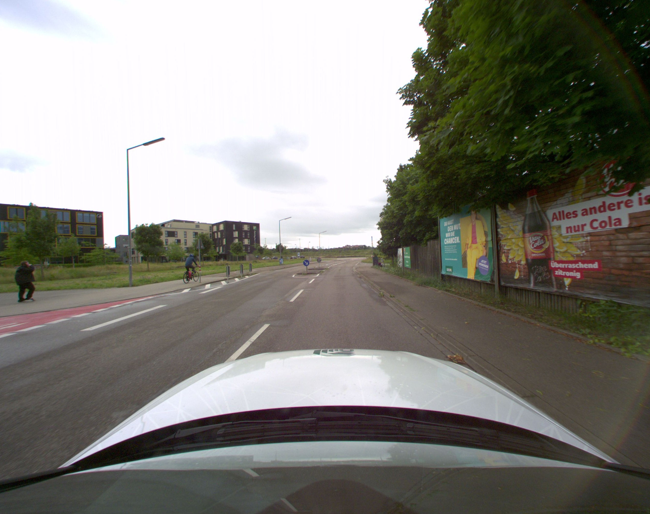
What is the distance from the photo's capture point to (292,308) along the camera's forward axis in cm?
747

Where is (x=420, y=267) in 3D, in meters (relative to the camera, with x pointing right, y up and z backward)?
(5.63, -0.63, -14.62)

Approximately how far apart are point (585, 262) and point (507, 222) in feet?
7.03

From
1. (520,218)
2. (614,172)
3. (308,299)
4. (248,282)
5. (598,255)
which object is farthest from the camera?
(248,282)

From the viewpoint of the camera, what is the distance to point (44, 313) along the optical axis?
8.59 meters

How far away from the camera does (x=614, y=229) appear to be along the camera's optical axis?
3.94m

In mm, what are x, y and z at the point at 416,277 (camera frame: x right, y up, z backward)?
(4906, -1093, -13293)

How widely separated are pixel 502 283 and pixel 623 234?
3.02m

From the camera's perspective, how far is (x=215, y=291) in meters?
12.6

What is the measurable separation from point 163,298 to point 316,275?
11491 mm

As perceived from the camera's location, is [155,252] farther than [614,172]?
Yes

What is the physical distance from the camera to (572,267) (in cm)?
473

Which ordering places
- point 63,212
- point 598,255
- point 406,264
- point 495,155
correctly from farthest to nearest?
1. point 63,212
2. point 406,264
3. point 598,255
4. point 495,155

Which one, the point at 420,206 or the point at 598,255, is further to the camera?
the point at 420,206

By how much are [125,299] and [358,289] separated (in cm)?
1040

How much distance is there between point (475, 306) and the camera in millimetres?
6458

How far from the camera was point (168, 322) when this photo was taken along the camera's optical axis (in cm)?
627

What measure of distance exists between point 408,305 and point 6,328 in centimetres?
1051

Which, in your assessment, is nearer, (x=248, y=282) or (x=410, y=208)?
(x=410, y=208)

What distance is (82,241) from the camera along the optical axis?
70.3 meters

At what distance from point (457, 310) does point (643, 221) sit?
3452 mm

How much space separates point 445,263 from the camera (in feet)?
33.6

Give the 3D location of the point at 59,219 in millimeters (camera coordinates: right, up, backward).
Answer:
(-26224, 3608, -25064)
